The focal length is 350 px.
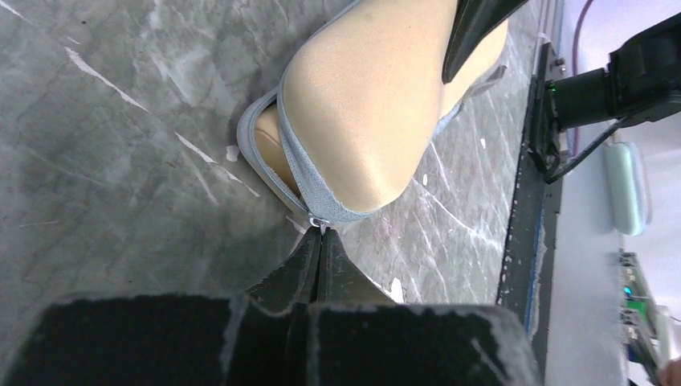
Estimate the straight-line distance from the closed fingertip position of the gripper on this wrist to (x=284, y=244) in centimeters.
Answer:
2.2

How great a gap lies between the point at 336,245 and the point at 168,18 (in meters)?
0.11

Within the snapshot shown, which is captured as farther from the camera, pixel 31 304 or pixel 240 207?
pixel 240 207

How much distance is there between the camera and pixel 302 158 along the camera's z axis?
12.2 centimetres

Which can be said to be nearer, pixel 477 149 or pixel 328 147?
pixel 328 147

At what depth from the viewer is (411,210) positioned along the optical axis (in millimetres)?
228

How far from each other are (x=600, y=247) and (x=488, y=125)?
0.42 meters

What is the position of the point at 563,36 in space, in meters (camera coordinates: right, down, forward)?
(0.366, -0.259, 0.560)

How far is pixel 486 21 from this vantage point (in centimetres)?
16.1

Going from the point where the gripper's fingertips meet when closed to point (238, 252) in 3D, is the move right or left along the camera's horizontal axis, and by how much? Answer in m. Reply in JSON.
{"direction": "left", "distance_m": 0.036}

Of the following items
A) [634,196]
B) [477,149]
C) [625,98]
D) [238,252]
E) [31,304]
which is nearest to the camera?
[31,304]

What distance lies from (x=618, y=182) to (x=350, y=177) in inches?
29.69

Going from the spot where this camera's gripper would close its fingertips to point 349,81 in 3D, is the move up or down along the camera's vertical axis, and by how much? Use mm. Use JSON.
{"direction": "up", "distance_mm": 56}

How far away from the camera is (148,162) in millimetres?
123

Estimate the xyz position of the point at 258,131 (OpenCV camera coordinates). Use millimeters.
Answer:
(-29, -23, 124)

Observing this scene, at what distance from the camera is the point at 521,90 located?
1.312 ft

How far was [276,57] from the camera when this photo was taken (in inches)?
6.55

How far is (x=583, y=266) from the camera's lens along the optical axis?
1.610 feet

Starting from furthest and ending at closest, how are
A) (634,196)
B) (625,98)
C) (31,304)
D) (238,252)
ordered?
(634,196) > (625,98) > (238,252) > (31,304)

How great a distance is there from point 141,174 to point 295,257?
0.211ft

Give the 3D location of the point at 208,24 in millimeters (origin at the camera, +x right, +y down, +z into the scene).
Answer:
(-55, -71, 144)

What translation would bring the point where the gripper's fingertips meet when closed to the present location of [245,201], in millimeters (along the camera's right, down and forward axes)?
(-34, -15, -2)

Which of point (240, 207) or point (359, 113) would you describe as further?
point (240, 207)

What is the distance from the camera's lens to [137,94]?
0.403 ft

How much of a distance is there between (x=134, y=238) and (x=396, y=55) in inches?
4.48

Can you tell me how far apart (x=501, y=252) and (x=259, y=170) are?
0.859 ft

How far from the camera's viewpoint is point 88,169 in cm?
11.1
